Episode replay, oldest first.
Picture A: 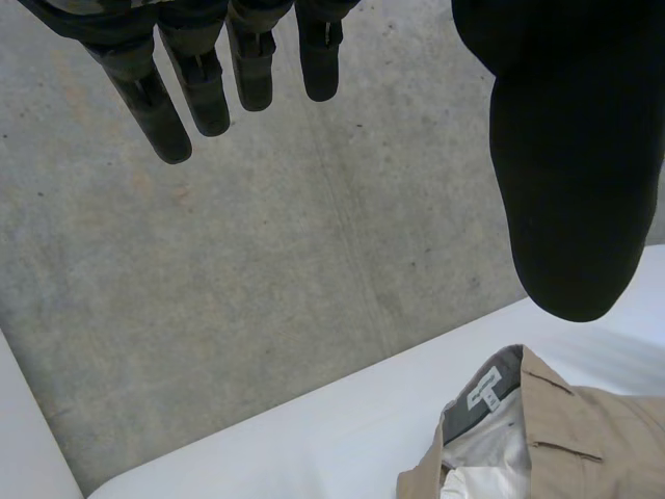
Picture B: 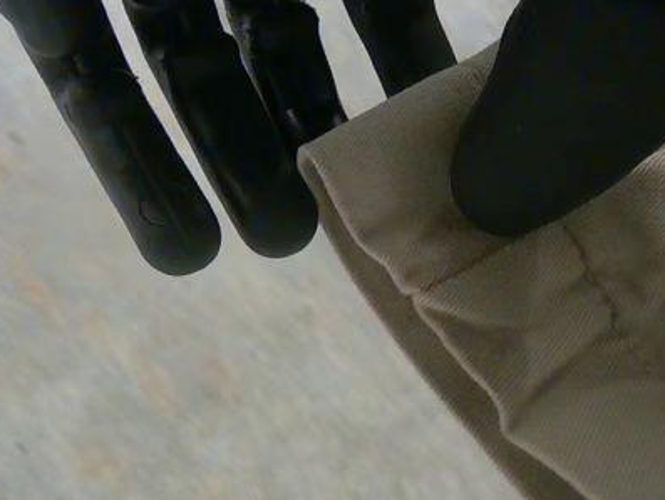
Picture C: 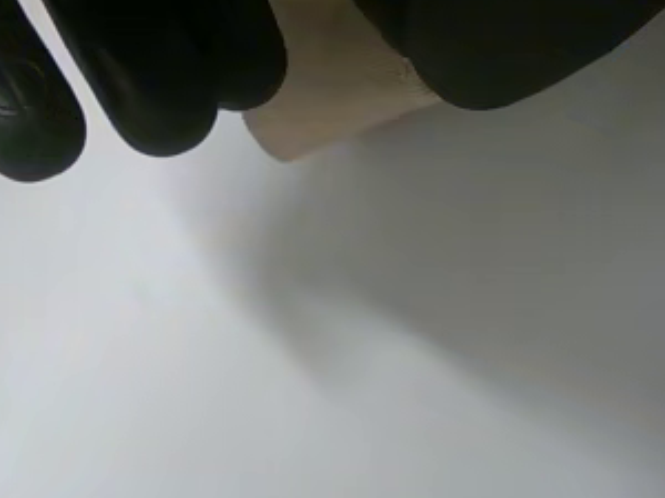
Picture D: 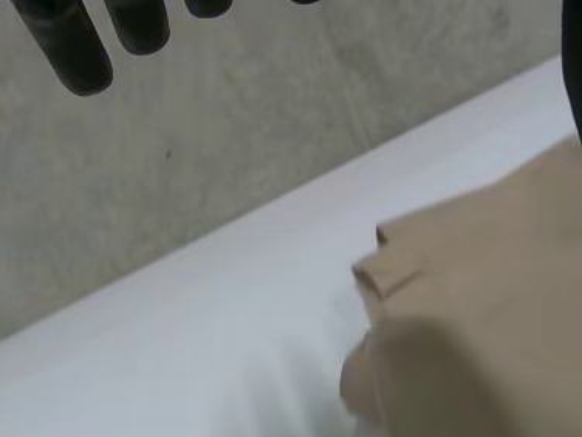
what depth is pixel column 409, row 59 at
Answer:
About 709 mm
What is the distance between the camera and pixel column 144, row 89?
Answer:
About 663 mm
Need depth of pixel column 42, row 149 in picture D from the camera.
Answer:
About 657 mm
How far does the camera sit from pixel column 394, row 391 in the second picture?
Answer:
About 693 mm
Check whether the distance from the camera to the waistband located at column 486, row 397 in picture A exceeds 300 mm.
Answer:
Yes
